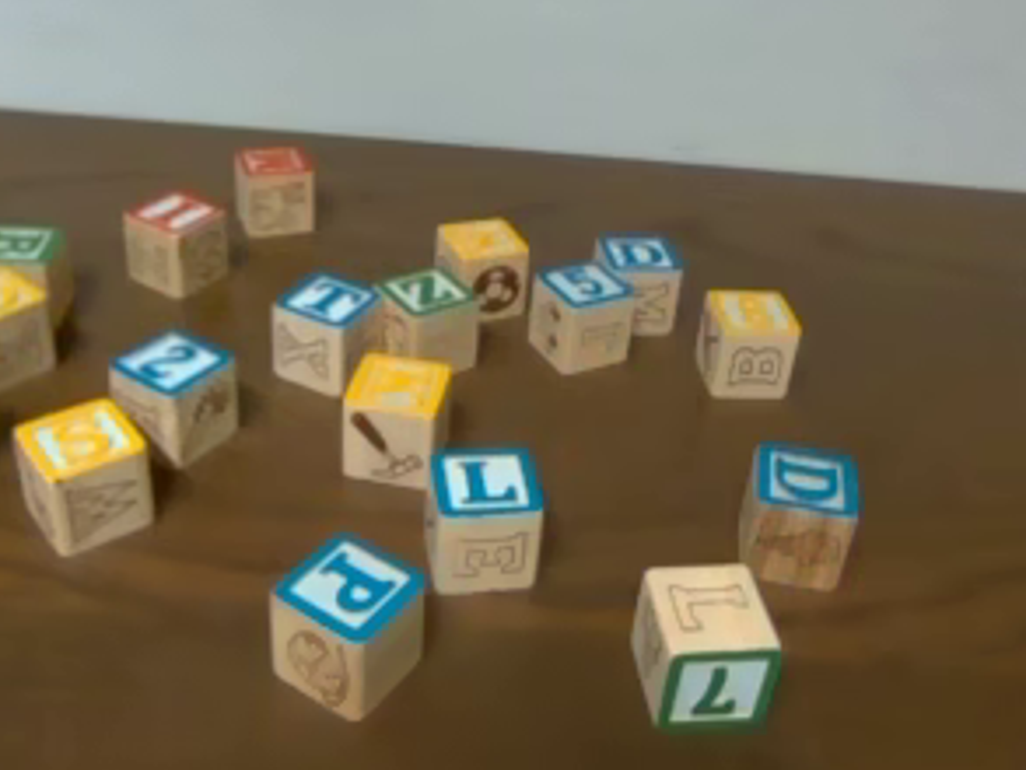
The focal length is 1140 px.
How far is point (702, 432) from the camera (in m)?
0.42
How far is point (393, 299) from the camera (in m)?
0.41
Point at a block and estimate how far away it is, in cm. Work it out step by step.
Pixel: (355, 593)
Edge pixels: (305, 690), (389, 557)
Size in the image = sqrt((389 - 305)^2 + (690 - 557)^2) = 157 px
Actual size ≈ 4.0 cm
Depth = focal length * actual size / size in the image = 1140 * 4.0 / 157 = 29.0 cm
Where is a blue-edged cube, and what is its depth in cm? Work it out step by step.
Pixel: (484, 498)
Edge pixels: (483, 449), (483, 589)
Size in the image = 589 - 449 = 140 px
Actual size ≈ 4.1 cm
Depth = focal length * actual size / size in the image = 1140 * 4.1 / 140 = 33.4 cm
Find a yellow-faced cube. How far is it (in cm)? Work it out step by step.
Pixel: (82, 449)
Edge pixels: (64, 410), (108, 539)
Size in the image = sqrt((108 - 64)^2 + (539 - 410)^2) = 136 px
Actual size ≈ 4.1 cm
Depth = focal length * actual size / size in the image = 1140 * 4.1 / 136 = 34.4 cm
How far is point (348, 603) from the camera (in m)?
0.28
